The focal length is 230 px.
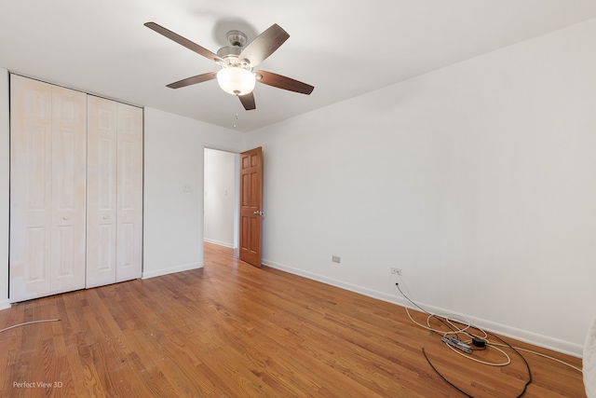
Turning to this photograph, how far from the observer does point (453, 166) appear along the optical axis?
2387mm

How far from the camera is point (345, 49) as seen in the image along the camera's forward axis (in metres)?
2.14

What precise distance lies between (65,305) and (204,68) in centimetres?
301

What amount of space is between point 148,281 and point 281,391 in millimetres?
2791

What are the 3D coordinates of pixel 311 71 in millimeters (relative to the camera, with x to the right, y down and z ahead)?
(144, -1357, 2488)

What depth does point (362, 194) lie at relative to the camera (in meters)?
3.06

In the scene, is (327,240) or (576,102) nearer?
(576,102)

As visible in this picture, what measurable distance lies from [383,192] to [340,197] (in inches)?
24.3

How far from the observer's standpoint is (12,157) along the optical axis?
2572 millimetres

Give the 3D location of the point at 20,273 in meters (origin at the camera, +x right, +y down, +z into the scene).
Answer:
(-3.12, 0.84, 2.63)

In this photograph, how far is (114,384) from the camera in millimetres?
1508

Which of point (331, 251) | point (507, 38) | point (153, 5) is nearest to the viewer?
point (153, 5)

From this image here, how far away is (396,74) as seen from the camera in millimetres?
2559

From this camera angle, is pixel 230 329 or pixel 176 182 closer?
pixel 230 329

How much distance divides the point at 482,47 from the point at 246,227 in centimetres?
411

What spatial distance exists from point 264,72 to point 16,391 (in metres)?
2.64

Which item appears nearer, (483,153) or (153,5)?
(153,5)

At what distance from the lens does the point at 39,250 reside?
2742mm

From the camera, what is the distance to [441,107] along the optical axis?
8.07 ft

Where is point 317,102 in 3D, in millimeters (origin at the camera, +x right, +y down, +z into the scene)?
(271, -1362, 3322)

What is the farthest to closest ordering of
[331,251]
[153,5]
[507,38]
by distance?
[331,251], [507,38], [153,5]

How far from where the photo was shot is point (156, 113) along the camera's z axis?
11.8 ft

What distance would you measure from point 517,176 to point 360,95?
1.90 metres
